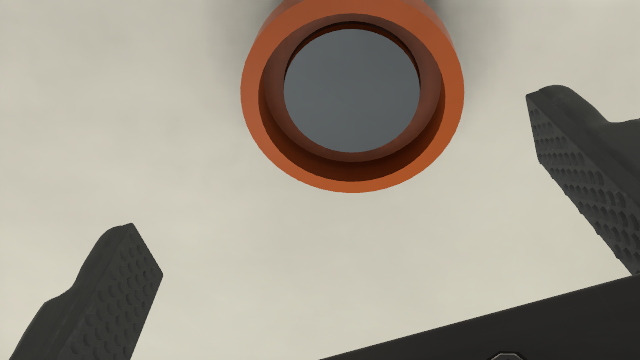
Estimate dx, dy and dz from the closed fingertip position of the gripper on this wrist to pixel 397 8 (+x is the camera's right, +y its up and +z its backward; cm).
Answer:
(2.7, 6.9, -6.2)

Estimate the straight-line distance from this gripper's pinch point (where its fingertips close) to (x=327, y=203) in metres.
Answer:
0.191

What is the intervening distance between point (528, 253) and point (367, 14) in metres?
0.202

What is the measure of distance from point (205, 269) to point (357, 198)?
0.121m

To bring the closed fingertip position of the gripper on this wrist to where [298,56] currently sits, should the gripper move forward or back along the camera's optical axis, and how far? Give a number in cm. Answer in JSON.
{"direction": "forward", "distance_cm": 8.6}

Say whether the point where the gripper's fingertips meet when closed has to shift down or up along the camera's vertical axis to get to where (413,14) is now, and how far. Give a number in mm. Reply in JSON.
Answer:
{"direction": "up", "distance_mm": 67}

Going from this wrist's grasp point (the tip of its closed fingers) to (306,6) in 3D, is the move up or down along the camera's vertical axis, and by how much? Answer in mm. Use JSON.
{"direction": "up", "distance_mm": 71}

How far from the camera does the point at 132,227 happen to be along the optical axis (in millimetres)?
159

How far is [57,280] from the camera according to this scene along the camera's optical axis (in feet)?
1.319

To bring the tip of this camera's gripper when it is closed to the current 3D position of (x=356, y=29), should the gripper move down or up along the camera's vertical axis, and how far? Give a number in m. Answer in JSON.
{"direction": "up", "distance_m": 0.065}

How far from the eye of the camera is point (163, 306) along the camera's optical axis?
16.15 inches

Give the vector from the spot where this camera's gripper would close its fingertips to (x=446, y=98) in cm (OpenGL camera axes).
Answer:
(5.0, 3.7, -8.1)

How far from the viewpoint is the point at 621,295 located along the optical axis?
0.201ft

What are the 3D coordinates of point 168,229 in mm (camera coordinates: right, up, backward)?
(-98, -32, -367)

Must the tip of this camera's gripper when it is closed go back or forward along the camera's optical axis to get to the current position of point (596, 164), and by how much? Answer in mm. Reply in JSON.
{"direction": "back", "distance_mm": 49}

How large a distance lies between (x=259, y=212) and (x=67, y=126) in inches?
4.83

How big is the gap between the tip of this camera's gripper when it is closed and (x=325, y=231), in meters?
0.205

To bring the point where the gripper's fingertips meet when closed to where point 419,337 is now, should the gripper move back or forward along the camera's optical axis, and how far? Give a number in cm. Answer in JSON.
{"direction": "back", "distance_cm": 9.0}

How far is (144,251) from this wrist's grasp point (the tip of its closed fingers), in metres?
0.056

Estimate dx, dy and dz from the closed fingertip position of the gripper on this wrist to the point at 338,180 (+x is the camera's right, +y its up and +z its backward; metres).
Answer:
(0.006, 0.003, -0.109)
